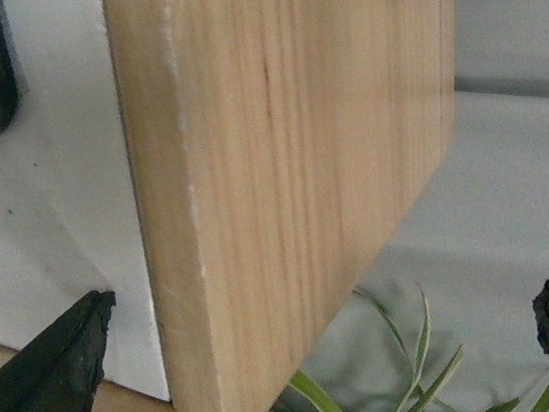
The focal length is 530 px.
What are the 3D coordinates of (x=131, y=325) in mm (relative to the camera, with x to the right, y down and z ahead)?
(-27, 22, 98)

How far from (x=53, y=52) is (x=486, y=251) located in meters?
0.358

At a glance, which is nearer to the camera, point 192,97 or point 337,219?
point 192,97

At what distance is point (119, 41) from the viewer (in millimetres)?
77

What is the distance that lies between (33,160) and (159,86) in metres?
0.034

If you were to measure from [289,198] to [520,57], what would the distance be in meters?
0.269

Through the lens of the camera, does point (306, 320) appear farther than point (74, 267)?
Yes

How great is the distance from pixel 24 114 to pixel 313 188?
2.50 inches

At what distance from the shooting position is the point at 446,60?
0.276 m

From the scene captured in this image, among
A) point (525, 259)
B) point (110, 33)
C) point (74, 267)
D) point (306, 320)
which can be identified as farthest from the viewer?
point (525, 259)

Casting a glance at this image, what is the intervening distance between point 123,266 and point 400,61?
13.5 centimetres

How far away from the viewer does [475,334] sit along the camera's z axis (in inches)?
16.16

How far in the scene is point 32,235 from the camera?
103 mm

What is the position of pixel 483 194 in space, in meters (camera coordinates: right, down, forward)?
(0.145, -0.008, 0.368)

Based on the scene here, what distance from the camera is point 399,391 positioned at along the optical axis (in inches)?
17.73

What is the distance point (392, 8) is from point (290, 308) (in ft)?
0.369

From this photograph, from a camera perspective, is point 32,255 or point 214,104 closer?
point 214,104

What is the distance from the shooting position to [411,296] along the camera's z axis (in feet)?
1.396

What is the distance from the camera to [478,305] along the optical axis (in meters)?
0.401

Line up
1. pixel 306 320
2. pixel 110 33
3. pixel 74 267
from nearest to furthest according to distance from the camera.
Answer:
1. pixel 110 33
2. pixel 74 267
3. pixel 306 320

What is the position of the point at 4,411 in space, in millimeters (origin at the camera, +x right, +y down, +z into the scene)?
(-36, 27, 70)

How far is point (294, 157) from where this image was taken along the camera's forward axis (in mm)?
113

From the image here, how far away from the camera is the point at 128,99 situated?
80 mm
